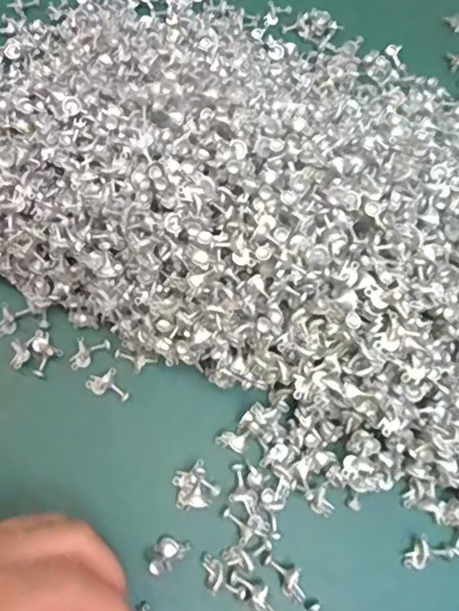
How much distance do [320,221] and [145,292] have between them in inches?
3.24

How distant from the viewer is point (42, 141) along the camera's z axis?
26.6 centimetres

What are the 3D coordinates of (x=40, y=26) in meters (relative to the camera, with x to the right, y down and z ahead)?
(-0.113, -0.166, 0.326)

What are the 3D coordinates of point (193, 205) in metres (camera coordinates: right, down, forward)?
(-0.015, -0.043, 0.251)

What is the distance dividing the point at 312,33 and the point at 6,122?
198mm

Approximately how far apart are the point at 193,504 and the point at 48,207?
0.470ft

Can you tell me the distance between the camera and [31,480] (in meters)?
0.273

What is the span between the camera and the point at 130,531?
0.276m

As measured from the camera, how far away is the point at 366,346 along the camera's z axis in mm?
253

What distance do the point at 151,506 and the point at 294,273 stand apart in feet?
0.398

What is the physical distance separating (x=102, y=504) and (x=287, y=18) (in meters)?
0.293

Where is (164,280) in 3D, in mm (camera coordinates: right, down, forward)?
(-29, -12, 263)

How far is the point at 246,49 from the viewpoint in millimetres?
323

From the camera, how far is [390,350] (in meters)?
0.251

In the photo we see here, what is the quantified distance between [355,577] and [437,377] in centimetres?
9.1

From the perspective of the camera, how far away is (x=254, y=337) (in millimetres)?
263

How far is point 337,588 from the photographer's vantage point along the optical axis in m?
0.282

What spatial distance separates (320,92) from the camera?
1.040 ft
